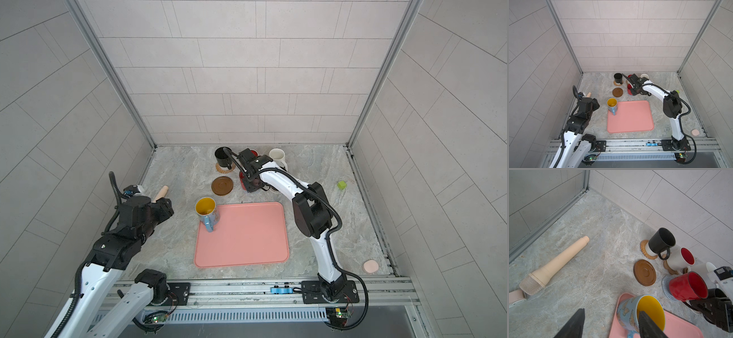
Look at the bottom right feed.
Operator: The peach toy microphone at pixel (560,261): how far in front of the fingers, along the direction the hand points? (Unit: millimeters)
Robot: about 193mm
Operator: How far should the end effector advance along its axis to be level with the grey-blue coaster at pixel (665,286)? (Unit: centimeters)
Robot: about 26.1cm
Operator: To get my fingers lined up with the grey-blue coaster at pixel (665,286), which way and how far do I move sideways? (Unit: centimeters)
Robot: right 24.5cm
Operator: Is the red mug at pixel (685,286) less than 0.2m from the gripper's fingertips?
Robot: nope
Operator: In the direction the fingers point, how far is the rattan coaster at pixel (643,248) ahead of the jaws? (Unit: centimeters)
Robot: about 37.9cm
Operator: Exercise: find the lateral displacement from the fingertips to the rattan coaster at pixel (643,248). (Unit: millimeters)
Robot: right 166mm
